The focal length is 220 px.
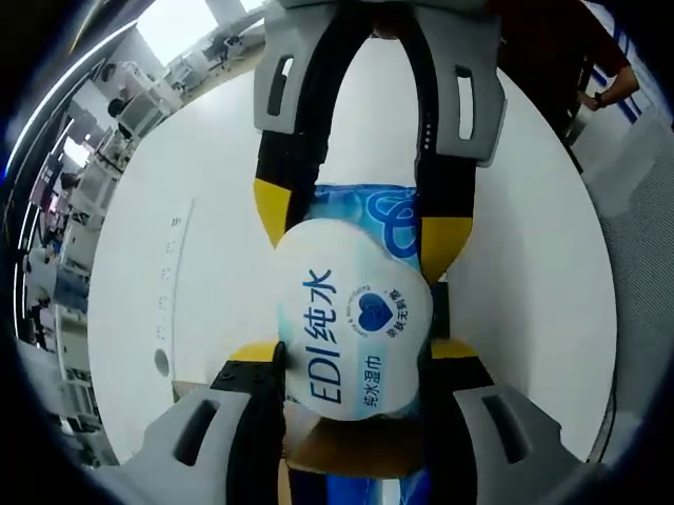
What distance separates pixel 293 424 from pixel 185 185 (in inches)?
14.73

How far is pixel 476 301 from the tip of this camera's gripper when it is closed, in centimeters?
11.8

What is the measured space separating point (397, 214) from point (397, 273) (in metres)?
0.025

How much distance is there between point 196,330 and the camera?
0.201 meters

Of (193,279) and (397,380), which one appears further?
(193,279)

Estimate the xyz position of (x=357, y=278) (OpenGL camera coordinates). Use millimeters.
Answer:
(5, -14, -91)

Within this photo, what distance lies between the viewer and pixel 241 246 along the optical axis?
22.5cm

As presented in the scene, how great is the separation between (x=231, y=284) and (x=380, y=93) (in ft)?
1.063

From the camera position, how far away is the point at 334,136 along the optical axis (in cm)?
25.5

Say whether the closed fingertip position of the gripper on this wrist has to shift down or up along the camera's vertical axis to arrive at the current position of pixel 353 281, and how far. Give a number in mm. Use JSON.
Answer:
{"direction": "up", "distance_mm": 35}

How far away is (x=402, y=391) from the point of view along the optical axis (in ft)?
0.266

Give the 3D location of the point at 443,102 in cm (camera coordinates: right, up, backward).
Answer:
(3.2, 4.7, -5.8)

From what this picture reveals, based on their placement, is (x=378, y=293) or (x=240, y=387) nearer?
(x=240, y=387)

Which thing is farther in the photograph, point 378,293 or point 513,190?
point 513,190

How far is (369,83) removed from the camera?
0.289m

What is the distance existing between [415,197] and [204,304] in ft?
0.793

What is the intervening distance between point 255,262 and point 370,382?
0.172 metres

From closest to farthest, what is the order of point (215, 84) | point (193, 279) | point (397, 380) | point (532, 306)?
point (397, 380) < point (532, 306) < point (193, 279) < point (215, 84)

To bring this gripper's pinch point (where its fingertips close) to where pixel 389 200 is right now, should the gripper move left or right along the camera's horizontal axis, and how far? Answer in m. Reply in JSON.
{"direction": "right", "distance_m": 0.021}

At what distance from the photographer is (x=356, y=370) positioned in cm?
8.7

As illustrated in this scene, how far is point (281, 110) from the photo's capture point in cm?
7.5

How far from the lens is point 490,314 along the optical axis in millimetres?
154

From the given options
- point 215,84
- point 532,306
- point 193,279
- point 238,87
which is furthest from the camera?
point 215,84

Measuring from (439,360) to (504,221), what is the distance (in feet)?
0.553

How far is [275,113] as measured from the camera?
7.8 centimetres

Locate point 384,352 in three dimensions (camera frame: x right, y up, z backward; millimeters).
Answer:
(16, -46, -85)

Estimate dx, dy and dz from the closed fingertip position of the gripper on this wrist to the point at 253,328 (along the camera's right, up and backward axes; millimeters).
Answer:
(-87, -32, -67)
